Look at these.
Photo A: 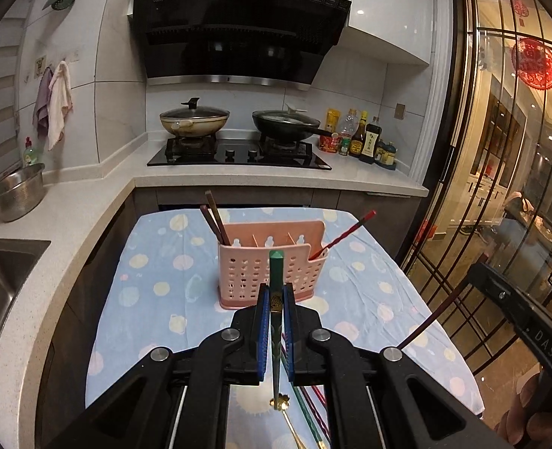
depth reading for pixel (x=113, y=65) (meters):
0.554
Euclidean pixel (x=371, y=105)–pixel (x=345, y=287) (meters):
1.321
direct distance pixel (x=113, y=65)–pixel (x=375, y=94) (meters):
1.464
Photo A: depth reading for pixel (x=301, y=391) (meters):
0.275
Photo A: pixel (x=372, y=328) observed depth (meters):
0.382
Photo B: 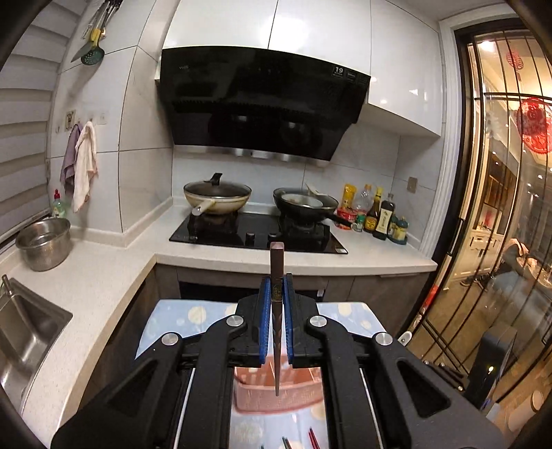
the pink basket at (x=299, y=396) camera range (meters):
0.272
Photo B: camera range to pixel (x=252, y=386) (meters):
0.238
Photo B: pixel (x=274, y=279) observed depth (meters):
0.113
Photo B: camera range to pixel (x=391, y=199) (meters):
1.074
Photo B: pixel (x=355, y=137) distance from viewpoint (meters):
1.196
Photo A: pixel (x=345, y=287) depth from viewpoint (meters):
0.470
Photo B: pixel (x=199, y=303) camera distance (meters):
0.543
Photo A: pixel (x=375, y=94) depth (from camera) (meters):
1.246
